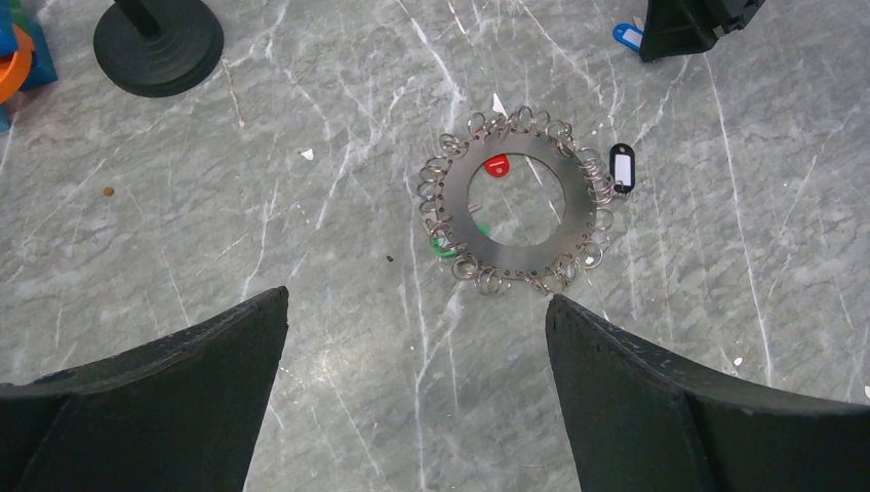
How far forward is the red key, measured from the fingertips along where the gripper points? 0.225 m.
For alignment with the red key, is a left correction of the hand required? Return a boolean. False
